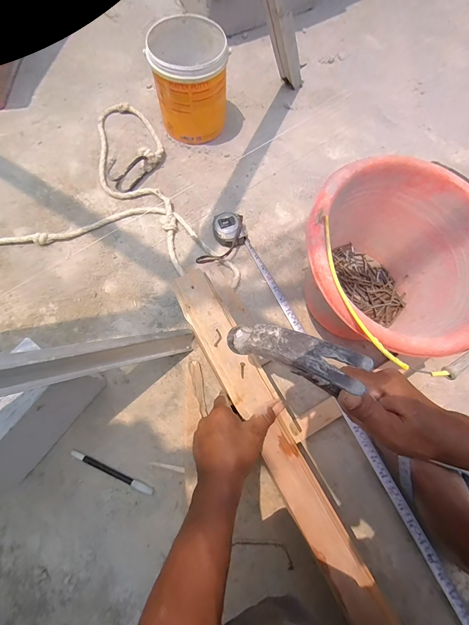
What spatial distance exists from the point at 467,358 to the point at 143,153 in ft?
2.218

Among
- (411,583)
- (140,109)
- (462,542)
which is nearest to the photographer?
(462,542)

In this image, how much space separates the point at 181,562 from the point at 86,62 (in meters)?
1.059

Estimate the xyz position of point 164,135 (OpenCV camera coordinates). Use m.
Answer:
(-0.163, -0.411, 0.698)

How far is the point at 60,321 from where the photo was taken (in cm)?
56.1

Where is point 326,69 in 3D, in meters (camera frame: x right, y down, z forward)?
(0.242, -0.639, 0.788)

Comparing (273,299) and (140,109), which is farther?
(140,109)

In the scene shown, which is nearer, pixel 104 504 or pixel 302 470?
pixel 302 470

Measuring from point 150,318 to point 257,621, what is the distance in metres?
0.441

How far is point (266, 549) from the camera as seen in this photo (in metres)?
0.461

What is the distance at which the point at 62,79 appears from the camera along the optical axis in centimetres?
75.5

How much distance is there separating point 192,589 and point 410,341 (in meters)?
0.330

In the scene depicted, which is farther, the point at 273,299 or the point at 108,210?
the point at 108,210

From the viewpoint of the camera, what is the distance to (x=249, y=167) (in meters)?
0.681

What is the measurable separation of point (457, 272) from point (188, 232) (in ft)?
1.572

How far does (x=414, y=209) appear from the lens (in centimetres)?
50.2

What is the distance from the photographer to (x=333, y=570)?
1.160 ft

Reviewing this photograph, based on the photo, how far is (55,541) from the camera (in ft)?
1.501

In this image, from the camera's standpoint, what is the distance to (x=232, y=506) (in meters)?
0.300

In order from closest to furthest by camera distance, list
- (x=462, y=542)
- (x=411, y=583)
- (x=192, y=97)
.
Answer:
1. (x=462, y=542)
2. (x=411, y=583)
3. (x=192, y=97)

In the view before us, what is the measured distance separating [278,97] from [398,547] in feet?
3.160

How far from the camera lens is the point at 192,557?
254 mm

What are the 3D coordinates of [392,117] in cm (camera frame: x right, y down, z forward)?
(39.2, -48.4, 74.3)
